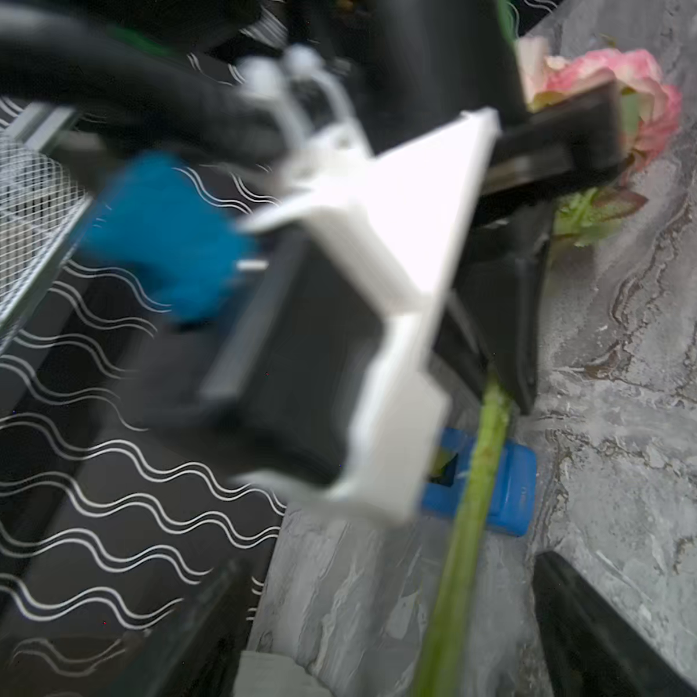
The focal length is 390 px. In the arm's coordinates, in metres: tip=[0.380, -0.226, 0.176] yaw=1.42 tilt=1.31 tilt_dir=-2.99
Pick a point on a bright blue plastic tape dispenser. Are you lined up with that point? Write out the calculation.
Bright blue plastic tape dispenser: at (513, 489)
Spot straight below the gripper: (663, 610)
Gap right in the picture ≈ -0.050 m
Gap up in the picture ≈ 0.059 m
Picture right, in the arm's axes = (cos(yaw), sin(yaw)) = (cos(1.42), sin(1.42)) = (0.150, 0.989)
Picture up, in the arm's axes = (-sin(yaw), cos(yaw)) = (-0.989, 0.150)
Move = gap right × picture right + gap up × picture up = -0.050 × (0.150, 0.989) + 0.059 × (-0.989, 0.150) = (-0.066, -0.041) m
New position = tip + move = (0.380, -0.226) + (-0.066, -0.041) = (0.314, -0.267) m
Distance to move = √((-0.066)² + (-0.041)²) = 0.078 m
Lined up (within 0.02 m)? 0.078 ≥ 0.02, so no
